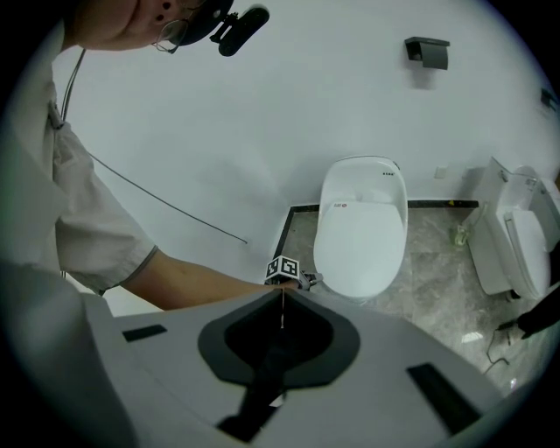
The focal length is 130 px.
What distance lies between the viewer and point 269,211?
106.4 cm

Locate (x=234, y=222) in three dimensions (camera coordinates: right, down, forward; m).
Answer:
(-0.289, -0.006, 0.774)

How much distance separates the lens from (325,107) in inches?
21.38

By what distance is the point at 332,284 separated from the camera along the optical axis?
1.502 feet

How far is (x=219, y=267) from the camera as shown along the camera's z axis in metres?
0.675

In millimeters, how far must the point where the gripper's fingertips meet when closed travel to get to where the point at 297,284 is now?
274

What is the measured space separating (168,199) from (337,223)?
76.4 centimetres

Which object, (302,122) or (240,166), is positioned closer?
(302,122)

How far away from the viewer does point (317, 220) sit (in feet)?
3.907

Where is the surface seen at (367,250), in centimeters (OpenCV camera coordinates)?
(32.8, 10.5, 45.7)

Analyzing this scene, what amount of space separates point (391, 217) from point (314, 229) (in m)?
0.709

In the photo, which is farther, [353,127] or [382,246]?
[353,127]

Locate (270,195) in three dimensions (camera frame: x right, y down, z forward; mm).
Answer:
(-97, -232, 1072)

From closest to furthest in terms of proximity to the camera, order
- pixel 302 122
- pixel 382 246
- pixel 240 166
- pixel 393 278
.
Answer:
pixel 393 278 < pixel 382 246 < pixel 302 122 < pixel 240 166

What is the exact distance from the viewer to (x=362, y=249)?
0.468 metres

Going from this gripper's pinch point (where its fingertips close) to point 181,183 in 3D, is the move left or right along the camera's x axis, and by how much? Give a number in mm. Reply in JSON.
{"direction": "left", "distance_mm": 458}

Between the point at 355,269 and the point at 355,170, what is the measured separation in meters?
0.428

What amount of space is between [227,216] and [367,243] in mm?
717

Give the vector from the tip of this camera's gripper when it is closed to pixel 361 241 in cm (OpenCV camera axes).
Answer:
(32.7, 2.1, 37.8)

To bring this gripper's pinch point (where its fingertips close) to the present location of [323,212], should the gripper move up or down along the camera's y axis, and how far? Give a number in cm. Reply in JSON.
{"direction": "up", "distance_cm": 11.2}

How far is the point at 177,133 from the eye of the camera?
17.96 inches

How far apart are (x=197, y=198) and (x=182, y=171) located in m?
0.148

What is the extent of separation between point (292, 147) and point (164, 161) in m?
0.733

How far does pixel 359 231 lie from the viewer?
0.511 meters

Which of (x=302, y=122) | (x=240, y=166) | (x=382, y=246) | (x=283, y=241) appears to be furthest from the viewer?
(x=283, y=241)

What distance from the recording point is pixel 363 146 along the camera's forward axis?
64.4 centimetres

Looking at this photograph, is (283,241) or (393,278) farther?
(283,241)
